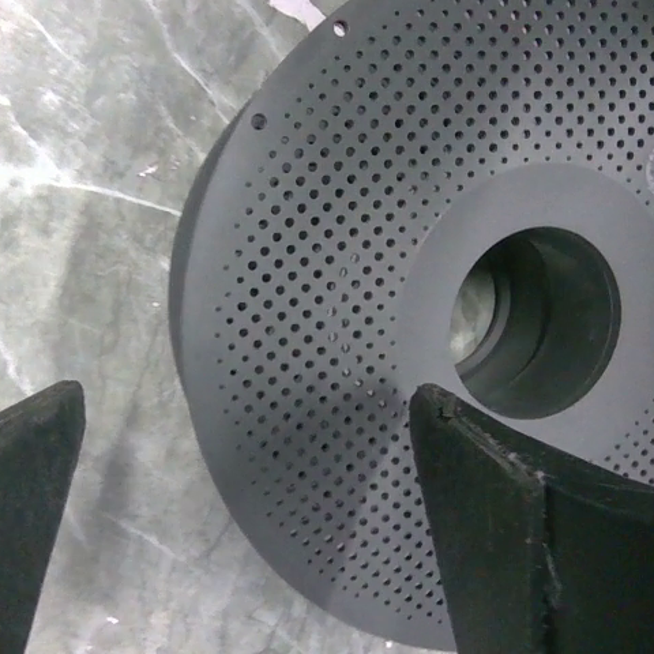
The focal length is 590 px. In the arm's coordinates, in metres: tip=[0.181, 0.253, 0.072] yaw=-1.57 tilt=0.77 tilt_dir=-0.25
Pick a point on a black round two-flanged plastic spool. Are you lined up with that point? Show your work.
Black round two-flanged plastic spool: pixel (544, 142)
Going straight down, the gripper lands at: (245, 398)
Error right in the picture ≈ 0.081 m
Error up in the picture ≈ 0.066 m
Picture right, in the arm's axes = (cos(yaw), sin(yaw)) = (cos(-1.57), sin(-1.57)) = (0.001, -1.000)
Picture up, in the arm's axes = (-sin(yaw), cos(yaw)) = (1.000, 0.001)
Move = error right · picture right + error up · picture up = 0.081 · (0.001, -1.000) + 0.066 · (1.000, 0.001) = (0.066, -0.081) m
Target = tip + move = (0.181, 0.253) + (0.066, -0.081) = (0.247, 0.172) m
Distance to move = √(0.066² + (-0.081)²) = 0.104 m
Lined up (within 0.02 m)? 0.104 ≥ 0.02, so no
